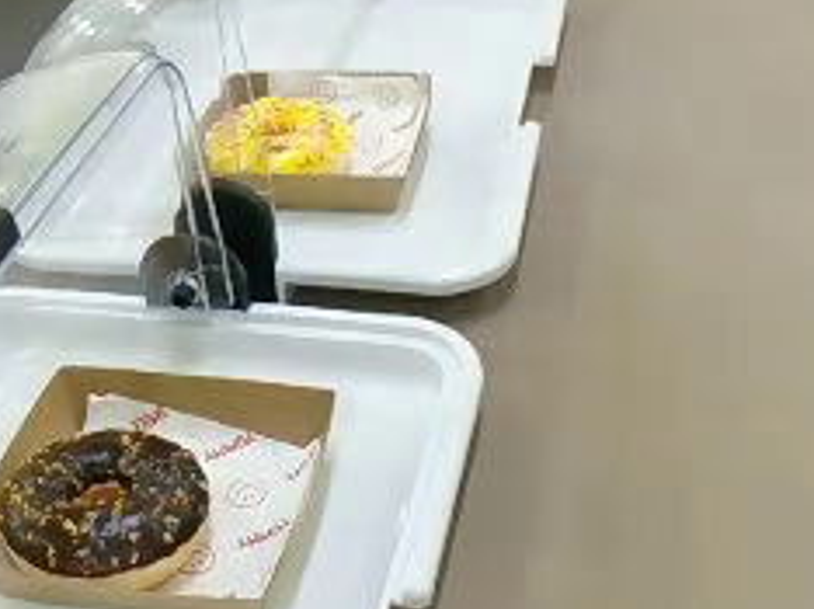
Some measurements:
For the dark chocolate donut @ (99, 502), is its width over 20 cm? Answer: no
